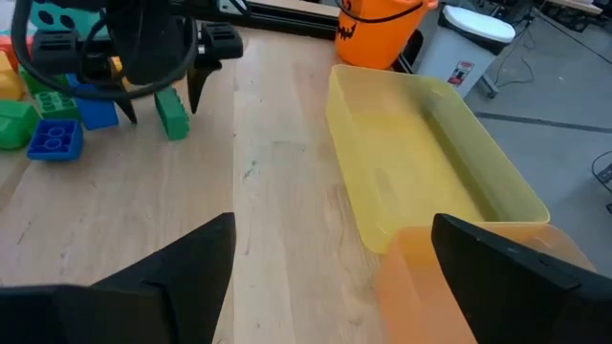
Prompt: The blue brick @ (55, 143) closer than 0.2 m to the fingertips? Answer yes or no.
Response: No

